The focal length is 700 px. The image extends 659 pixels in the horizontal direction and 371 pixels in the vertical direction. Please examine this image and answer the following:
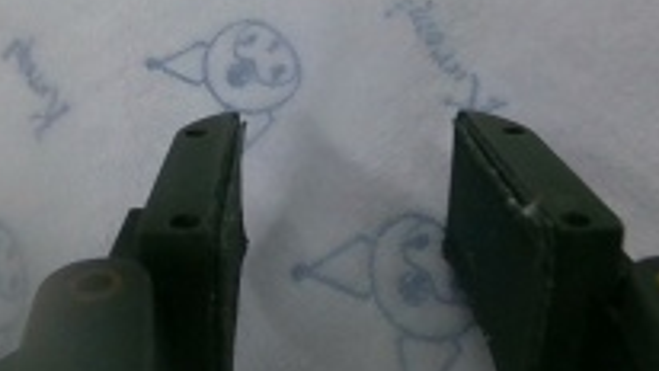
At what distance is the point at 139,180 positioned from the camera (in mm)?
106

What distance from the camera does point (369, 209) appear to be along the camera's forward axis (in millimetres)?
98

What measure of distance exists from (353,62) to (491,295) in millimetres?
58

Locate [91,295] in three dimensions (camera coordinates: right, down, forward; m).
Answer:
(-0.023, 0.010, 0.066)

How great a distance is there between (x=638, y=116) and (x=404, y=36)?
42 mm

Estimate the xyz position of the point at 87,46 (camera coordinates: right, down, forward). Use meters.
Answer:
(-0.047, -0.027, 0.131)

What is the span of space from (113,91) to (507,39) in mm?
68

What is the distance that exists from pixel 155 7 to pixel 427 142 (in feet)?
0.206

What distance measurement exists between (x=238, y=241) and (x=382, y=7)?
6.3cm

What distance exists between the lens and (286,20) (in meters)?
0.131

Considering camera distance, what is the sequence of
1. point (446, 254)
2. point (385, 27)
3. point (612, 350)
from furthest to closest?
point (385, 27), point (446, 254), point (612, 350)

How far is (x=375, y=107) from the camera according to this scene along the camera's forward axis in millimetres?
115

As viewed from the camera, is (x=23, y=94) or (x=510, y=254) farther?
(x=23, y=94)

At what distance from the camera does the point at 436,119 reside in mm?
104

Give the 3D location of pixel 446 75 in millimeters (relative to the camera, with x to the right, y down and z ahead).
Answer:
(19, -18, 112)

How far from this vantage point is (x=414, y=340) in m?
0.092

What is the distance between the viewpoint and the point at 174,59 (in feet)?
0.395

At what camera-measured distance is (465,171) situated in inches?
3.49

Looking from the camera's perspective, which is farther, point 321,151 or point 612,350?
point 321,151

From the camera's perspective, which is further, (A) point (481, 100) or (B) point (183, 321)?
(A) point (481, 100)

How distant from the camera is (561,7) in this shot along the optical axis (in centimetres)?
12.7

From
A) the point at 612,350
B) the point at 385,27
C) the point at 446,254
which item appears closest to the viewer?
the point at 612,350

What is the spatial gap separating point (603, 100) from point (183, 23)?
72 mm
